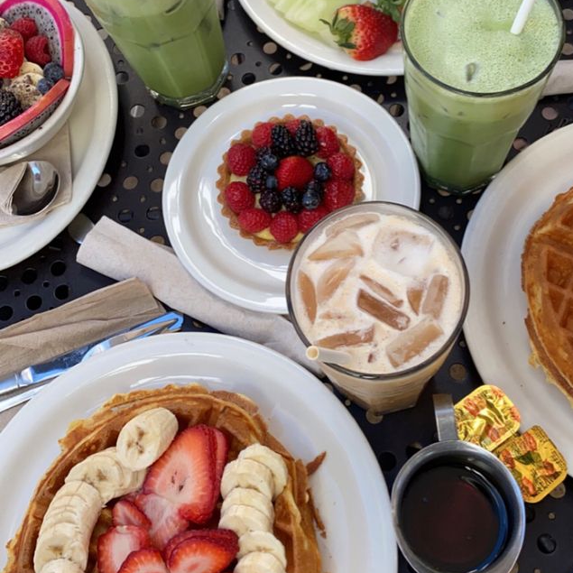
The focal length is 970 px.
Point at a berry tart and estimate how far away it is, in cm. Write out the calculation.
Position in the image: (287, 179)
Opposite edges: (222, 210), (353, 146)
Size in the image = sqrt((353 - 222)^2 + (210 - 146)^2) = 146 px
Physical size: about 9.5 cm
Depth = focal length * physical size / size in the image = 970 * 9.5 / 146 = 63.1 cm
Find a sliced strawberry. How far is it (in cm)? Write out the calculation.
Position in the image: (188, 475)
Opposite edges: (184, 517), (191, 428)
Size in the image = sqrt((191 - 184)^2 + (517 - 428)^2) = 89 px
Physical size: about 5.1 cm
Depth = focal length * physical size / size in the image = 970 * 5.1 / 89 = 55.6 cm
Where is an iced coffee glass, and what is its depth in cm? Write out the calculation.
Position in the image: (379, 300)
Opposite edges: (365, 203), (394, 409)
Size in the image = sqrt((394 - 365)^2 + (409 - 203)^2) = 208 px
Physical size: about 11.6 cm
Depth = focal length * physical size / size in the image = 970 * 11.6 / 208 = 54.1 cm
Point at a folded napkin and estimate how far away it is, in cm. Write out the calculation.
Position in the image: (183, 287)
Opposite edges: (87, 235), (317, 368)
Size in the image = sqrt((317 - 87)^2 + (368 - 235)^2) = 266 px
Physical size: about 17.0 cm
Depth = focal length * physical size / size in the image = 970 * 17.0 / 266 = 62.0 cm
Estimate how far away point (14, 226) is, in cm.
63.5
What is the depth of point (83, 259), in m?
0.628
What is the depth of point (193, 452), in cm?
55.3
